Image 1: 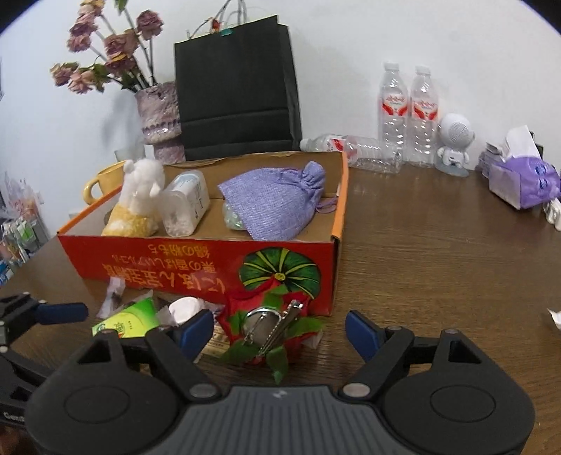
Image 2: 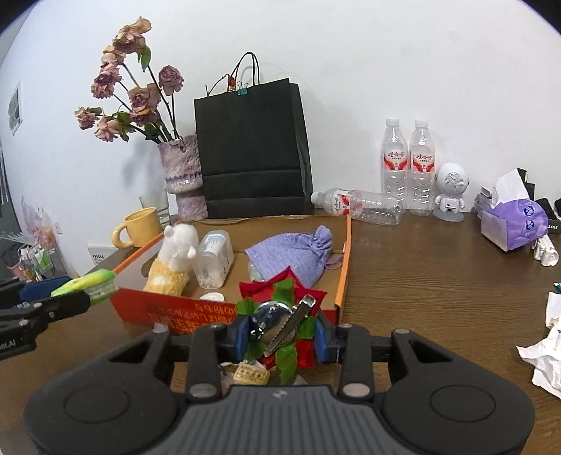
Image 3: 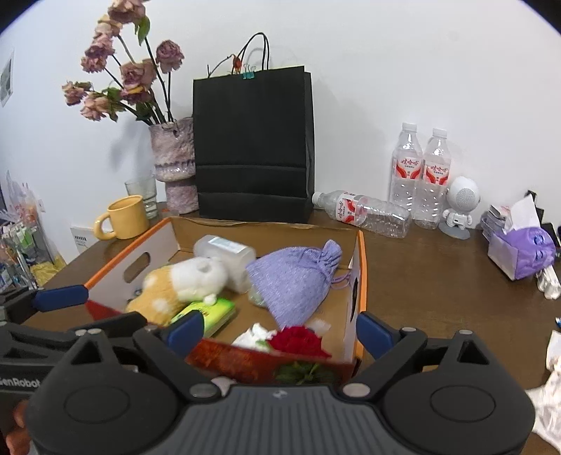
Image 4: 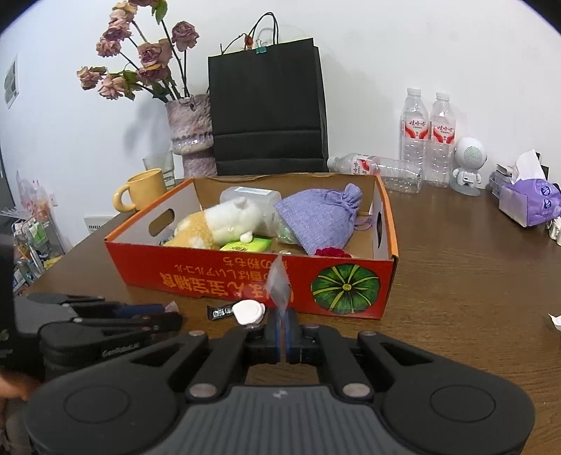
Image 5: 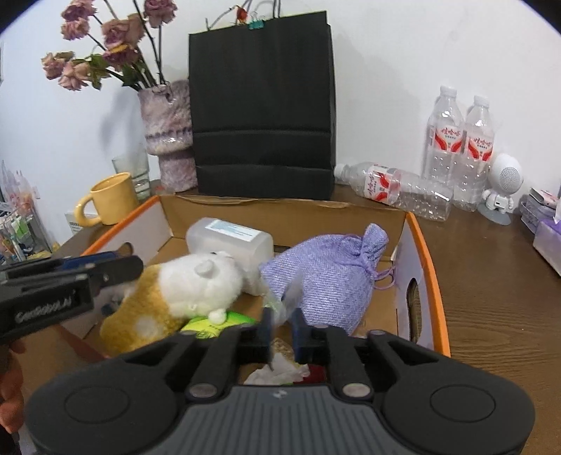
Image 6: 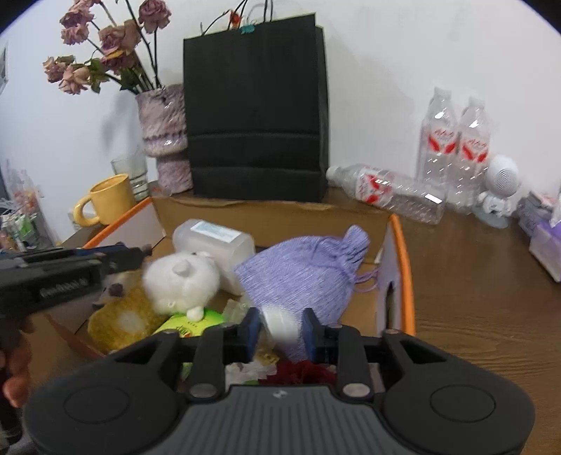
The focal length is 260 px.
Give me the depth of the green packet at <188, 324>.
20.4 cm.
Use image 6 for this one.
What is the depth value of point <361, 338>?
8.6 cm.
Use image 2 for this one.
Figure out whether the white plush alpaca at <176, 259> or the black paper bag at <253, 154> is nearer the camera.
The white plush alpaca.
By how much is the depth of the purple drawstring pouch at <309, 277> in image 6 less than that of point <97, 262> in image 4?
16.1 cm.
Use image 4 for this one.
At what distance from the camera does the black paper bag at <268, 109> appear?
49.1 cm.
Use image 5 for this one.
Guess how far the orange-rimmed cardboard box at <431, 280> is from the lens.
16.9 cm.
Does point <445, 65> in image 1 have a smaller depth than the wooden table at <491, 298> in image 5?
No.
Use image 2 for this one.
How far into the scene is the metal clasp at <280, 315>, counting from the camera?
12.4 cm.
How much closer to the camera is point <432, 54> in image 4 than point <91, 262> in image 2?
83.4 cm.
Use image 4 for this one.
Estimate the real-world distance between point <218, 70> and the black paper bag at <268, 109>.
15.7 cm.
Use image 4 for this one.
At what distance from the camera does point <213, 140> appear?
59.8 cm.
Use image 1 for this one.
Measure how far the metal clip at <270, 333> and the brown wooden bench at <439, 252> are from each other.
21.0 cm.
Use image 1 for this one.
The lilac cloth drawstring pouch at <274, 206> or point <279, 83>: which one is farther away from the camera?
Point <279, 83>.
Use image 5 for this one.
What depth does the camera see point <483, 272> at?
27.1 cm.
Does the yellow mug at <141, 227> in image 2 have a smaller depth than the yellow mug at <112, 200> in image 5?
No.
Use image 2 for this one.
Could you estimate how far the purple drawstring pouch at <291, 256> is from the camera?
35.4 cm.
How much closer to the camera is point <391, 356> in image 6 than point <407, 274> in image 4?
20.7 cm.
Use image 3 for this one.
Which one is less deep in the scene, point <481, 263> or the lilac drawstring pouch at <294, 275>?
The lilac drawstring pouch at <294, 275>.
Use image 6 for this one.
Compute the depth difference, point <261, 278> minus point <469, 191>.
-17.8 cm.
